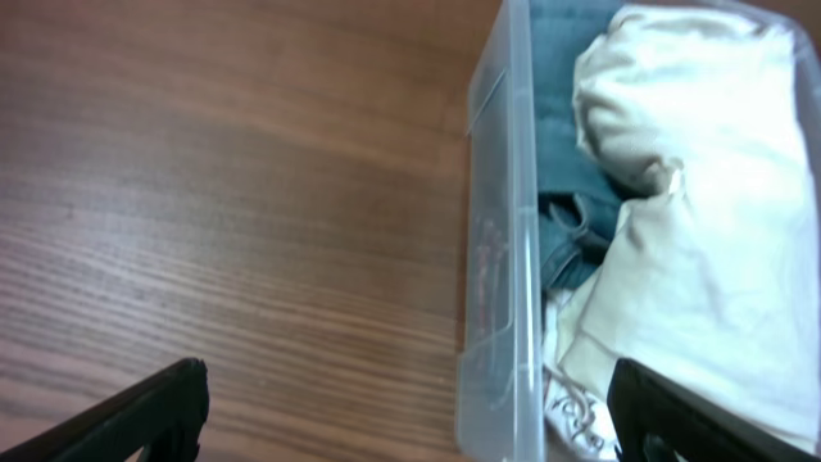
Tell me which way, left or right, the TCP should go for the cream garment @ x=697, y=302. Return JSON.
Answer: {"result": "right"}
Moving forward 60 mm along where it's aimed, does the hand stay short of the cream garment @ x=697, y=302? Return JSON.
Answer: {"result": true}
